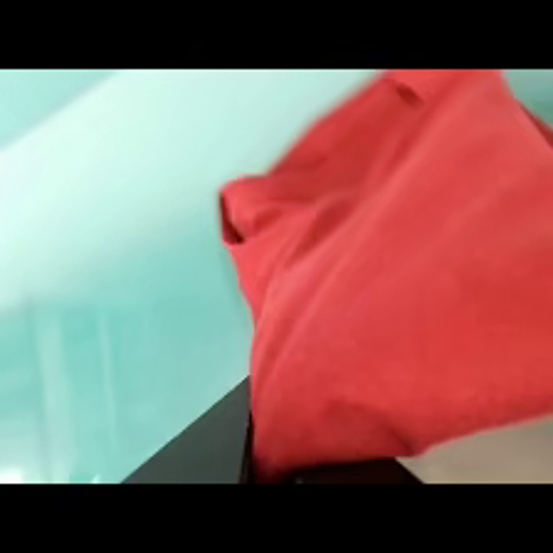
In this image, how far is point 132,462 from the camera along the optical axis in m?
0.420
